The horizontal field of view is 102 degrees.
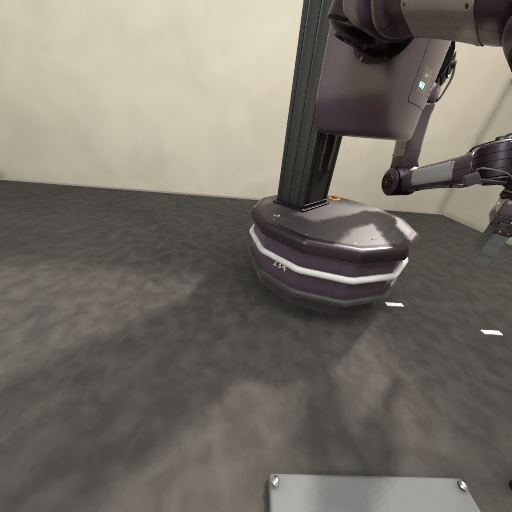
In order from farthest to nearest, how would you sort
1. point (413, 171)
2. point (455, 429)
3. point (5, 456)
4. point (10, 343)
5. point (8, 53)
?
point (8, 53) > point (413, 171) > point (10, 343) > point (455, 429) > point (5, 456)

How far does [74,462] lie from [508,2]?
0.720 metres

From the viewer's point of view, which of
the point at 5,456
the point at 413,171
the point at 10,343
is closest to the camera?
the point at 5,456

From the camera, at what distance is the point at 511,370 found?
1.737 feet

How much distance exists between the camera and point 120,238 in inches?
37.68

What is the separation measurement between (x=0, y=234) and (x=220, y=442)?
1.261 m

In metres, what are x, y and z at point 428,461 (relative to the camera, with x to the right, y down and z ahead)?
(0.304, 0.362, 0.363)

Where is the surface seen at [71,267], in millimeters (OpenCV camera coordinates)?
(-669, 42, 746)

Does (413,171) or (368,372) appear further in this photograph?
(413,171)

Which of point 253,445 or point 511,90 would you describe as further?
point 511,90

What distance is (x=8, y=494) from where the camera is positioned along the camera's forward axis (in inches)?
11.62

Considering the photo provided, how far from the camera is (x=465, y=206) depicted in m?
1.556

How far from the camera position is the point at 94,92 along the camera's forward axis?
1.360 m

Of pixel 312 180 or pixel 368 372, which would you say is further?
pixel 312 180

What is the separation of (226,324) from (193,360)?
5.03 inches

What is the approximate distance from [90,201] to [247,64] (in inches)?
52.38

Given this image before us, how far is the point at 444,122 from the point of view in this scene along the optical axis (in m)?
1.446

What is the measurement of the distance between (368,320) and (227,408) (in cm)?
47.8

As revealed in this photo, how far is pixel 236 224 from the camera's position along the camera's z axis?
1208mm

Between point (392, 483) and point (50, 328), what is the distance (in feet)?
2.591

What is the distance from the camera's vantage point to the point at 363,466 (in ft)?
1.150

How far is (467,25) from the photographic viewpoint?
7.33 inches

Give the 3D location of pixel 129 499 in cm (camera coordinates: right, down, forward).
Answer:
(-18.4, 35.5, 30.0)
